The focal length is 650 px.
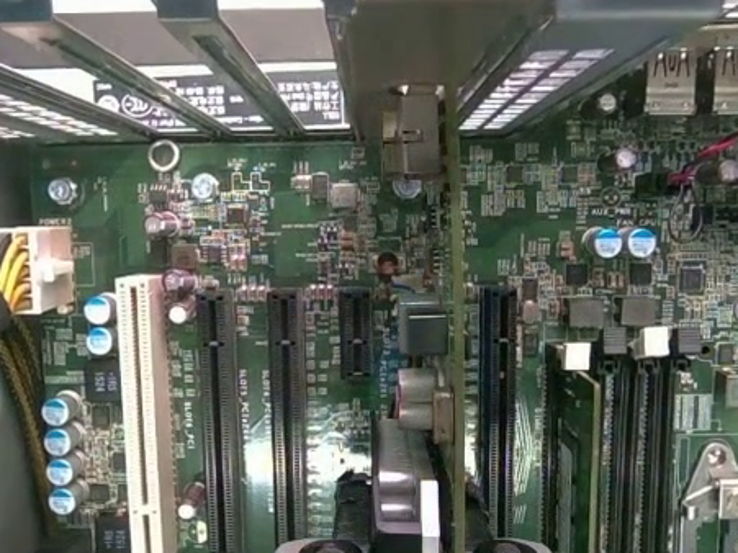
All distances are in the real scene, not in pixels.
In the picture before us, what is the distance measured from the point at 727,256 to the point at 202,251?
0.153 meters

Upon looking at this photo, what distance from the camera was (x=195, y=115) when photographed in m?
0.151

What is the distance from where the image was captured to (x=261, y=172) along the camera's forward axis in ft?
0.611

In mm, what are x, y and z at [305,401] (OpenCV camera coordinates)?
(-19, 37, 191)

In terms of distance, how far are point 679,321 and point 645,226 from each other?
30mm

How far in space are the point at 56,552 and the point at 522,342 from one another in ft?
0.486

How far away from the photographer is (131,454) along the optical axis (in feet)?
0.590

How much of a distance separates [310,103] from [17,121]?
0.221 ft

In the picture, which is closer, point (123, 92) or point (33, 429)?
point (123, 92)

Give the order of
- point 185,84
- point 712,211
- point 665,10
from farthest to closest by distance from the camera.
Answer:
point 712,211 > point 185,84 > point 665,10

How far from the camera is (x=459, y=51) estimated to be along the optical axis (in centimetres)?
9.9

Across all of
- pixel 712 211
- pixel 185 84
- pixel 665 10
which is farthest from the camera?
pixel 712 211

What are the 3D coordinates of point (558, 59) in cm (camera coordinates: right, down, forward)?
(2.8, -3.2, 9.7)

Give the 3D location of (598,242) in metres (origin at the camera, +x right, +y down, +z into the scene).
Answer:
(0.063, -0.009, 0.179)

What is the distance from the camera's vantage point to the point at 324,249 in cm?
18.8

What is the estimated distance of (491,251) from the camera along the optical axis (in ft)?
0.616

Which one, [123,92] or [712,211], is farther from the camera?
[712,211]

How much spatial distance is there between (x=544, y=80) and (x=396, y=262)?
0.271 feet

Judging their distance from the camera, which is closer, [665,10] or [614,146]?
[665,10]

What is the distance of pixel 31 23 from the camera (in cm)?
8.1

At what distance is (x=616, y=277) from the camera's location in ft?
0.614

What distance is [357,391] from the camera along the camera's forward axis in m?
0.191

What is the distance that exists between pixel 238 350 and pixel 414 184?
71mm
